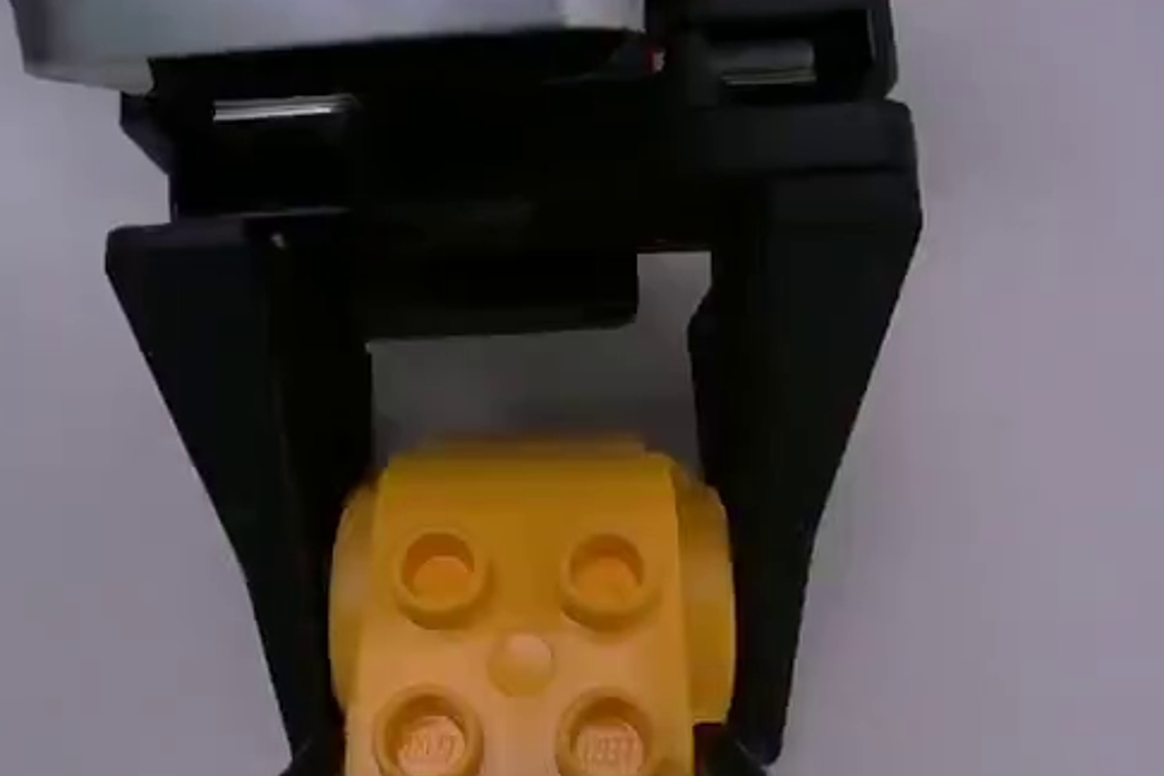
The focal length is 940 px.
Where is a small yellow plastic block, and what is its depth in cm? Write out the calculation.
Pixel: (535, 597)
Endpoints: (348, 723), (698, 723)
Apparent size = 698 - 348 = 350 px
True size ≈ 3.3 cm
Depth = focal length × true size / apparent size = 940 × 3.3 / 350 = 8.9 cm
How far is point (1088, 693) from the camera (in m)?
0.144
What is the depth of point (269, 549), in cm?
12.1
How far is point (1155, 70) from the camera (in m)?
0.228
